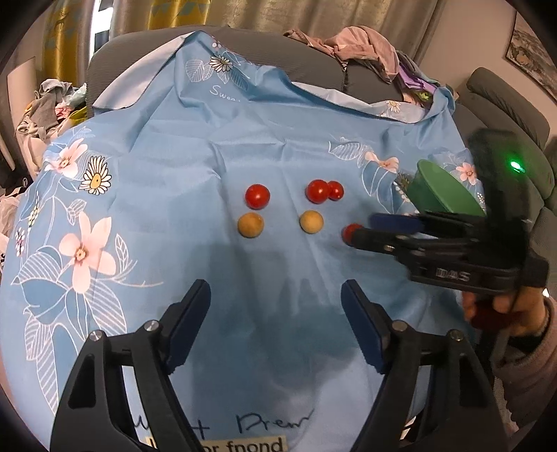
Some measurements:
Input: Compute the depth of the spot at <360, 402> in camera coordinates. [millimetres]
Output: From the viewpoint of this photo, the spot at <360, 402> is 121 millimetres away.
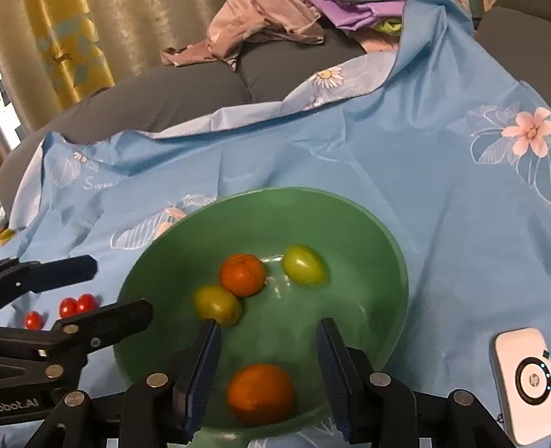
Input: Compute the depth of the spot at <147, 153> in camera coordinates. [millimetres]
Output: From the viewpoint of this photo, the spot at <147, 153> is 559 millimetres away.
